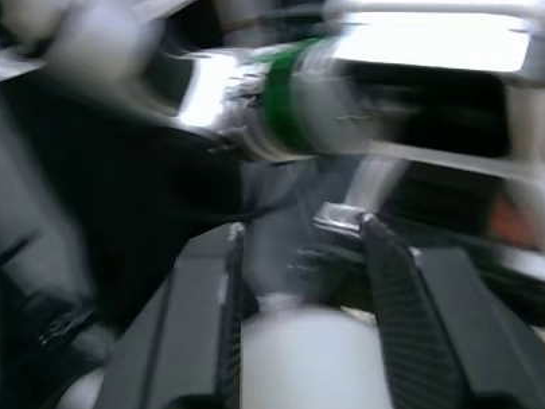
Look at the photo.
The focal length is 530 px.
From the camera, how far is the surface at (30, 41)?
approx. 10.2in
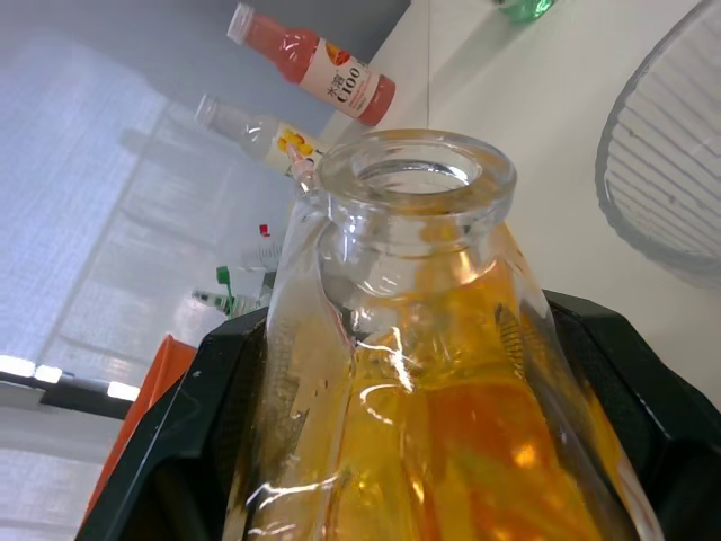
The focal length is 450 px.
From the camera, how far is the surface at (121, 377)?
approx. 25.6in
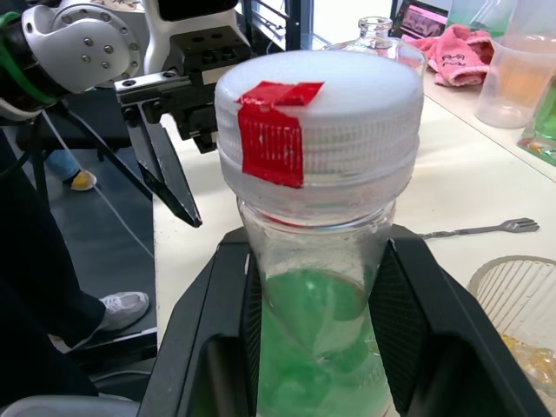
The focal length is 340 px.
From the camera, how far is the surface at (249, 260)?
approx. 2.9in
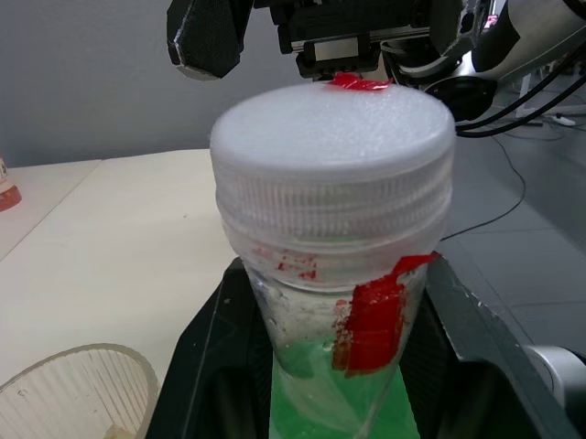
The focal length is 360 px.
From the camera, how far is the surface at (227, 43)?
approx. 4.6in
